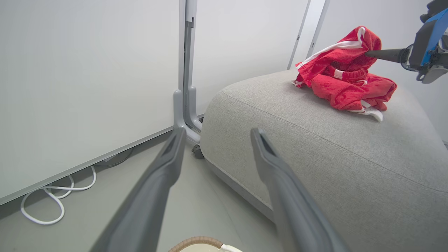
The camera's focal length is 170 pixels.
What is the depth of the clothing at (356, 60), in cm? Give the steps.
Physical size ~ 17.1 cm
Opposite edges: (331, 105), (373, 32)
Size in pixels = sqrt((373 - 331)**2 + (105 - 32)**2) = 84 px
Distance = focal length * physical size / size in pixels = 170 * 17.1 / 84 = 34.6 cm
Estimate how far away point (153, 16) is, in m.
0.504
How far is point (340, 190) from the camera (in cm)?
29.7
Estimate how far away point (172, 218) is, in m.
0.491
